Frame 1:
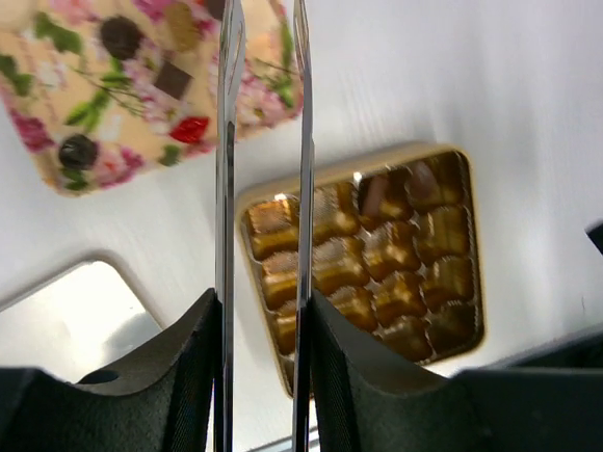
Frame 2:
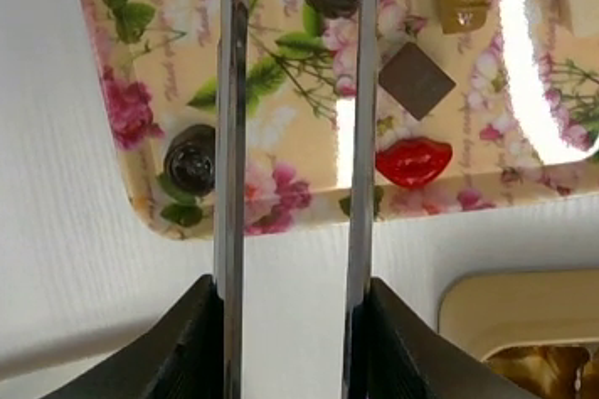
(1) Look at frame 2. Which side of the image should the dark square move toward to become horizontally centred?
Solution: left
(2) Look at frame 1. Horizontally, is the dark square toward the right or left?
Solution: left
